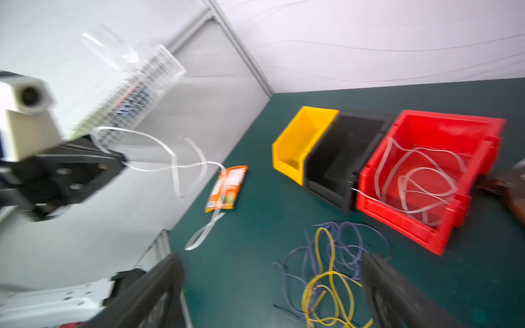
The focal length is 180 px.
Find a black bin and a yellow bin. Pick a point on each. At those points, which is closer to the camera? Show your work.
Black bin: at (340, 155), depth: about 45.5 cm
Yellow bin: at (292, 147), depth: about 51.9 cm
Compare the depths: 45.5 < 51.9
Answer: black bin
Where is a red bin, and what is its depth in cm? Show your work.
Pixel: (467, 135)
Opposite edges: (393, 228), (459, 114)
Size in the image = sqrt((459 - 393)^2 + (228 - 114)^2) = 132 px
Physical size: about 19.2 cm
Distance = focal length * physical size / size in the image = 180 * 19.2 / 132 = 26.2 cm
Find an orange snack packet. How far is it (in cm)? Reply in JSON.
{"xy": [236, 172], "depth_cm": 63.3}
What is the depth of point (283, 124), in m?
0.700
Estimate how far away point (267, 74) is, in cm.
84.7
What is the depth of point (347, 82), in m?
0.607
